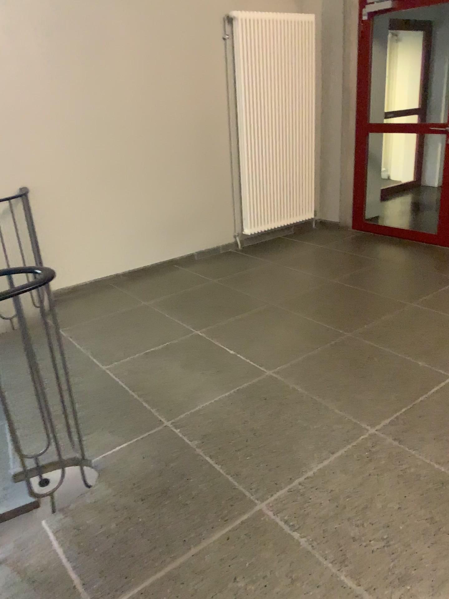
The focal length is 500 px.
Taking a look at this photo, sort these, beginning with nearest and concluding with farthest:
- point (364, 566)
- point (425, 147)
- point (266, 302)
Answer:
1. point (364, 566)
2. point (266, 302)
3. point (425, 147)

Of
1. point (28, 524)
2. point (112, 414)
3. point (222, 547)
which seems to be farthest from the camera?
point (112, 414)

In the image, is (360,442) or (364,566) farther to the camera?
(360,442)

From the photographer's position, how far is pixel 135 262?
4.52m

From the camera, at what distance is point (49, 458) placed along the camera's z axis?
7.46 feet

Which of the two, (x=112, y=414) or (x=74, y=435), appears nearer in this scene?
(x=74, y=435)

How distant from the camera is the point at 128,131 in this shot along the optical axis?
163 inches

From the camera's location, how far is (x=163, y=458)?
7.11 ft

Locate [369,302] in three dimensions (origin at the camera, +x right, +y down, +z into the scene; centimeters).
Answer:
(106, 6, 360)

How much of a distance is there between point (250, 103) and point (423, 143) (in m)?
1.69

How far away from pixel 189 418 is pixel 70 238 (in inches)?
88.2

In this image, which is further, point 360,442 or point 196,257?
point 196,257

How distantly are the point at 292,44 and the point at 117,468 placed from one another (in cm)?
422

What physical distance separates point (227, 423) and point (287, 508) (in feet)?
1.94

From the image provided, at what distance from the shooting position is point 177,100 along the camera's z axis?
4.35 metres

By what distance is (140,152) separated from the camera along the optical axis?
14.0 ft

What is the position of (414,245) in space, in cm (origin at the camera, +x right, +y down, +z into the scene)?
(184, -46, 478)

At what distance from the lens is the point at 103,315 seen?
3.68 metres

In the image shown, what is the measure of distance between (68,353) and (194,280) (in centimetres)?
144

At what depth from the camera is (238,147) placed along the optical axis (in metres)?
4.79

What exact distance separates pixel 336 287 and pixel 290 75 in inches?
90.7

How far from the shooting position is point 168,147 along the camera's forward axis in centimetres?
442

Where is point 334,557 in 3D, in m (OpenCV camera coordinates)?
(0.37, 0.88, 1.66)
